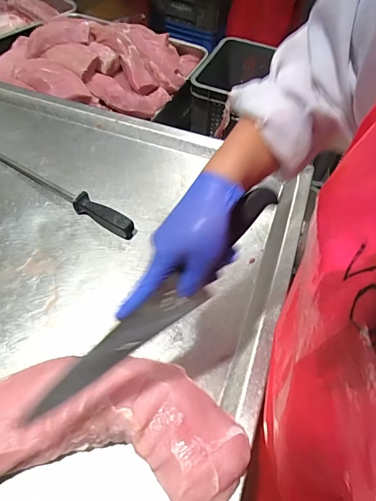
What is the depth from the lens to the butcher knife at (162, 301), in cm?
39.5
